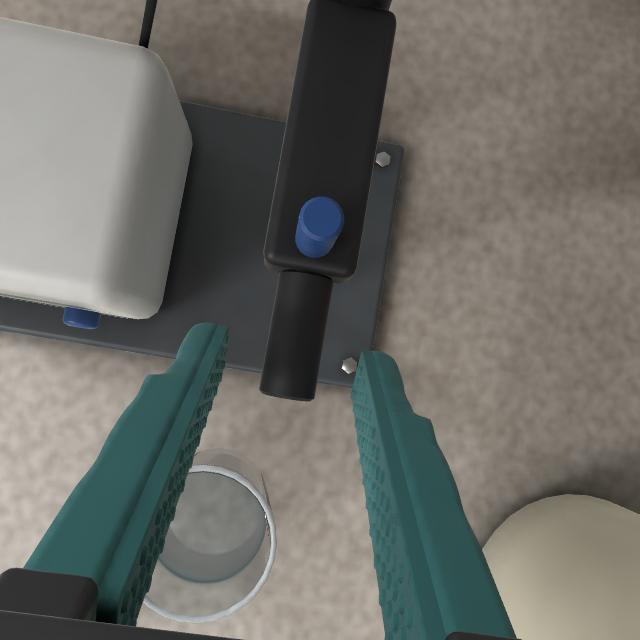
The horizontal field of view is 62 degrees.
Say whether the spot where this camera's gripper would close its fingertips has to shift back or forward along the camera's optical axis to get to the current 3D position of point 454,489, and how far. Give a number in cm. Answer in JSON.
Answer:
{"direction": "back", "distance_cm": 6.1}

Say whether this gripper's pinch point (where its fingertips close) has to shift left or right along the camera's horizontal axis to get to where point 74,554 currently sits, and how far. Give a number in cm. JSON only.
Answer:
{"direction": "left", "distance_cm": 2.6}

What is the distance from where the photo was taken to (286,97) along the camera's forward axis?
348 mm

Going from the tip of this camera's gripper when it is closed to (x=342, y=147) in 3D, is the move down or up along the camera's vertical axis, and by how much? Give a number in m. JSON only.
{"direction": "up", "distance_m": 0.067}

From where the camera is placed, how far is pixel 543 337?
353 mm

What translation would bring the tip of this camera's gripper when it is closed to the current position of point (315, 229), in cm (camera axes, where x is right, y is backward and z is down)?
(0.8, 2.9, -3.7)

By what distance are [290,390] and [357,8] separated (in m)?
0.124

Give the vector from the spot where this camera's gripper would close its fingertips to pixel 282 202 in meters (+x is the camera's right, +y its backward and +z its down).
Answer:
(-0.003, 0.004, -0.049)

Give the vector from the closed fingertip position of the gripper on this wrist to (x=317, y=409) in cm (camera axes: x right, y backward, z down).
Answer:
(0.7, -16.9, 4.4)

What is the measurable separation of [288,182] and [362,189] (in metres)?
0.023

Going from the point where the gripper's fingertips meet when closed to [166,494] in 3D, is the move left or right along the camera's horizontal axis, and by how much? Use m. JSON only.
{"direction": "left", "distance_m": 0.018}

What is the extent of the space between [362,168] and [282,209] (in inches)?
1.12

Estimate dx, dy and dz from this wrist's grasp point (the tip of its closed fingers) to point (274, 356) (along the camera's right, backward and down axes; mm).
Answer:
(-5, 4, -2)

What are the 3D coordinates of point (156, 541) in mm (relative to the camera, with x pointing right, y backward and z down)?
(-27, -89, 37)

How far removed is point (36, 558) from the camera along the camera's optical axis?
0.240 feet

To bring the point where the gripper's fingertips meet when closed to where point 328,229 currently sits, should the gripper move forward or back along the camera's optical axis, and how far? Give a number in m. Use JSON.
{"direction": "back", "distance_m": 0.028}

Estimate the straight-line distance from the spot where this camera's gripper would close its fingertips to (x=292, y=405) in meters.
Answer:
0.173

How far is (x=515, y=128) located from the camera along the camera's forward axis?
1.185 feet

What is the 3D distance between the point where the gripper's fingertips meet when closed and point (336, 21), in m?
0.109

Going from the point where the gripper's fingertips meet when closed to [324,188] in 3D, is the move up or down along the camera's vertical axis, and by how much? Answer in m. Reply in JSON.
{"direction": "up", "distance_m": 0.054}
